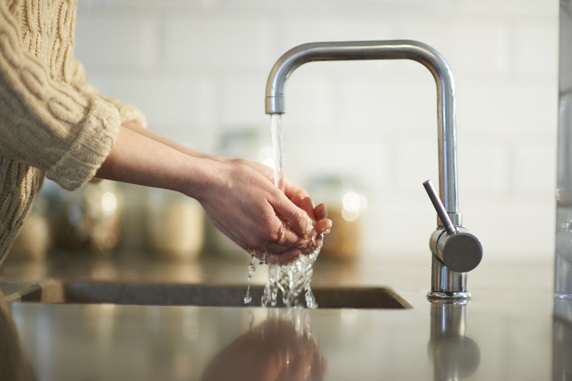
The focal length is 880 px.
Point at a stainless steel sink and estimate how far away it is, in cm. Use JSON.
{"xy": [202, 296], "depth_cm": 112.1}
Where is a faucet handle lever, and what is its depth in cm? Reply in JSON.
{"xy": [439, 208], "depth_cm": 91.3}
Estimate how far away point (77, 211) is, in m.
1.411
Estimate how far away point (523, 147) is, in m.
1.507
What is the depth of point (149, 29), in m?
1.484
